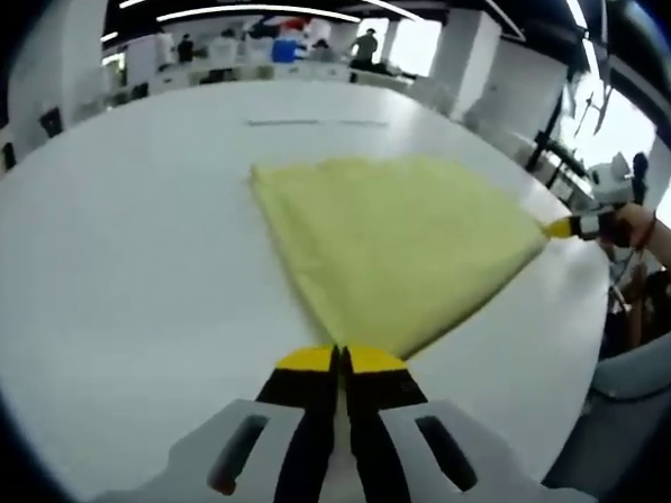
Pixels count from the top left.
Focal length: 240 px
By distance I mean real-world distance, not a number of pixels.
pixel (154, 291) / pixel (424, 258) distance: 206 millimeters
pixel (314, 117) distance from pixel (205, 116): 226 millimeters
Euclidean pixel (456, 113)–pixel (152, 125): 4049 millimeters
